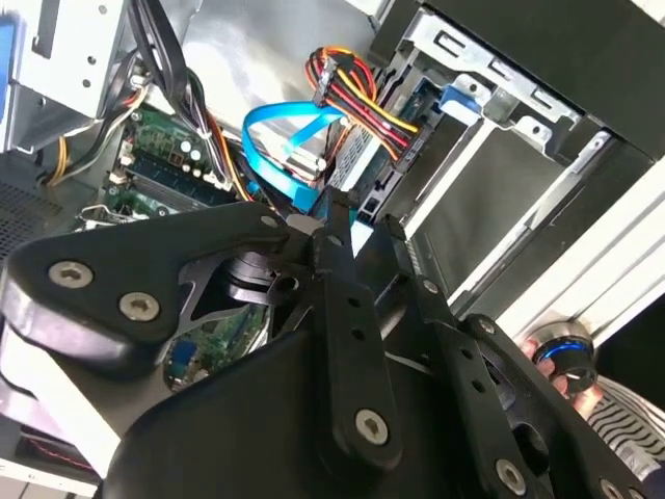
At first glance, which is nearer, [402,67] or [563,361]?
[402,67]

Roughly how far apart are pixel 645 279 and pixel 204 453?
1.647 feet

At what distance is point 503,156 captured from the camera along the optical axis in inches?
10.59

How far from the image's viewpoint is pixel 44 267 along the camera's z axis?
67mm

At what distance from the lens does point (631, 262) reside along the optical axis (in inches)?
16.18

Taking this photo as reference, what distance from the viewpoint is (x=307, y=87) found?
0.323 m

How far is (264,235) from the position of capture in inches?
4.09

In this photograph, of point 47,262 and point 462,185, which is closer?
point 47,262

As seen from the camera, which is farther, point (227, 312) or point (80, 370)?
point (227, 312)

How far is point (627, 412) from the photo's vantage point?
0.616 m

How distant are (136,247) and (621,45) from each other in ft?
0.580

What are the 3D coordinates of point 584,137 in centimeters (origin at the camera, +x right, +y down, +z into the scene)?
(10.7, -4.6, 17.3)

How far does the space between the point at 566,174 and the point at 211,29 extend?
0.854 ft

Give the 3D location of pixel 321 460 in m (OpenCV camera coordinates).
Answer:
(-0.001, 0.032, 0.062)

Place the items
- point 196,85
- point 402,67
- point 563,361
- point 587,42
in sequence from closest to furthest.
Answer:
point 587,42 → point 402,67 → point 196,85 → point 563,361

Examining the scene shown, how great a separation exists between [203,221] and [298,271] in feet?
0.089

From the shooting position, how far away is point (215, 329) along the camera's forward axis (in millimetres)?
435

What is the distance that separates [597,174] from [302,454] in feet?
0.583

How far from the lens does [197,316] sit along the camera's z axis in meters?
0.096

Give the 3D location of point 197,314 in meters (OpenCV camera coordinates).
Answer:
(-0.031, 0.016, 0.097)

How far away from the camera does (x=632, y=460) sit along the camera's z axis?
0.547 metres

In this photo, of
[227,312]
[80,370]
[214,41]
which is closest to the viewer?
[80,370]
